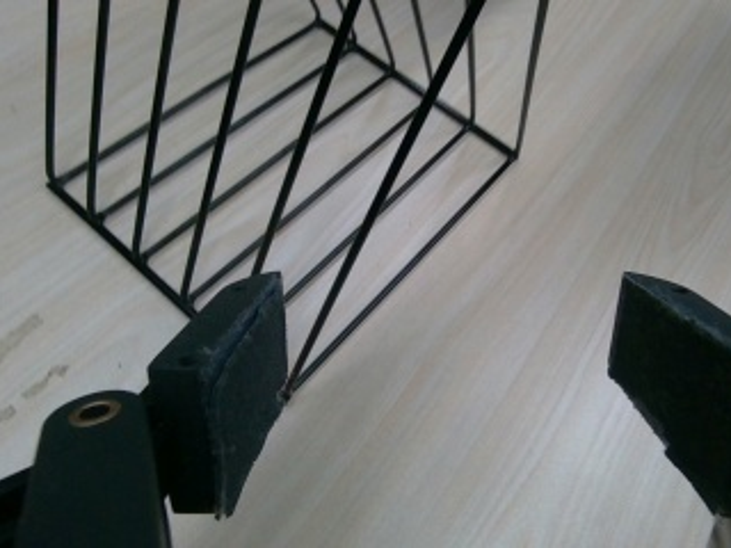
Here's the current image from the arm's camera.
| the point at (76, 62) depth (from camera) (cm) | 30.1 |
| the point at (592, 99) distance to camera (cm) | 32.3 |
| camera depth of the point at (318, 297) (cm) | 24.3 |
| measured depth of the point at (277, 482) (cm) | 20.5 |
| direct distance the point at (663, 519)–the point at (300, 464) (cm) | 16.2 |
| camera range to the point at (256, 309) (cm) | 8.7 |
